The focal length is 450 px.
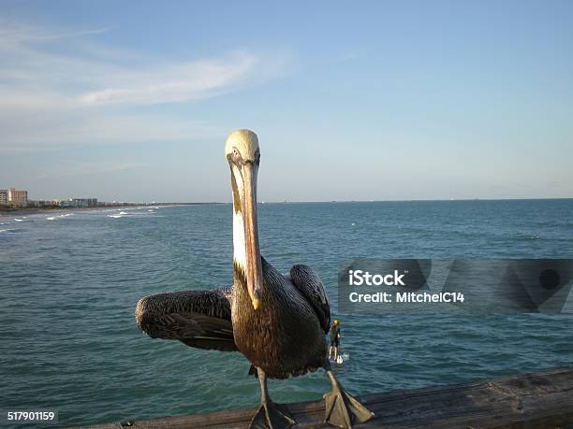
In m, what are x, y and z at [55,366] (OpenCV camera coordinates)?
(-5.59, 3.70, 10.91)

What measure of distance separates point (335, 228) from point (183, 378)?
216 ft

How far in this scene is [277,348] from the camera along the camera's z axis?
3158 millimetres

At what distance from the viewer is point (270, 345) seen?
314cm

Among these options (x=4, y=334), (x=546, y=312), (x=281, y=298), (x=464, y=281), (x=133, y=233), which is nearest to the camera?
(x=281, y=298)

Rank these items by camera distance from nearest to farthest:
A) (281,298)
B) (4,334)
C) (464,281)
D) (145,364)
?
(281,298)
(145,364)
(4,334)
(464,281)

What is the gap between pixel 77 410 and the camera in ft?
29.5

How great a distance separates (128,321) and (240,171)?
1283cm

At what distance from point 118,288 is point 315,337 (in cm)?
1764

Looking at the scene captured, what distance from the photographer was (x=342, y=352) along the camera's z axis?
12484 mm

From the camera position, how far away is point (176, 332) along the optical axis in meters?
3.81

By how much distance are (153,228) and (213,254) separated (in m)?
35.8

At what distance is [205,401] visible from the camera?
30.6ft

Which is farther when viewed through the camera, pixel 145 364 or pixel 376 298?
pixel 376 298

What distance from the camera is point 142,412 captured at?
8867 mm

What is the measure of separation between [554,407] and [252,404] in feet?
22.9

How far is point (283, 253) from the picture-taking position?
34312mm

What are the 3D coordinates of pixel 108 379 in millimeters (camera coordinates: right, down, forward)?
(-4054, 3767, 10234)

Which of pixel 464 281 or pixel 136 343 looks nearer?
pixel 136 343

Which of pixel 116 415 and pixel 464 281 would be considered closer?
pixel 116 415

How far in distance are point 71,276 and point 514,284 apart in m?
23.6

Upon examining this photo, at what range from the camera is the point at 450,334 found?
15031 mm

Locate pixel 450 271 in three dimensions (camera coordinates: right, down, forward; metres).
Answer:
(10.47, 3.64, 28.70)
